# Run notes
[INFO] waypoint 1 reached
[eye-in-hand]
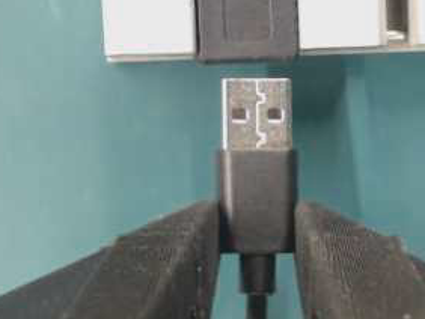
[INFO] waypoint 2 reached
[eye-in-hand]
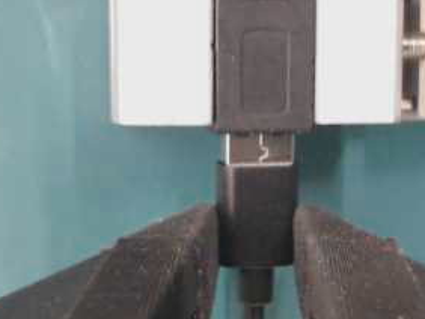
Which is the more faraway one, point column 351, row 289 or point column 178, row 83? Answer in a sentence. Point column 178, row 83 is more distant.
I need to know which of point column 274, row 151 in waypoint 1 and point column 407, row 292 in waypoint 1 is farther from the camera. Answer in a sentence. Point column 274, row 151 in waypoint 1 is more distant.
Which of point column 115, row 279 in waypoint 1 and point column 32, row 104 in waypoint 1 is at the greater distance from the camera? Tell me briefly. Point column 32, row 104 in waypoint 1, by depth.
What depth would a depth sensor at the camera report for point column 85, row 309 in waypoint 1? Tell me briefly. Around 101 millimetres.
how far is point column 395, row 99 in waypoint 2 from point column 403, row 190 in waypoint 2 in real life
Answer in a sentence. They're about 34 millimetres apart.
